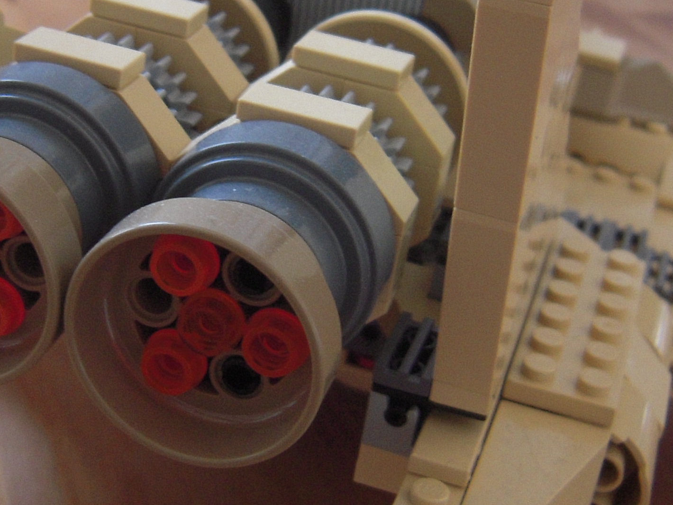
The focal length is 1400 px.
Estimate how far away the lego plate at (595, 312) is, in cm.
21.9
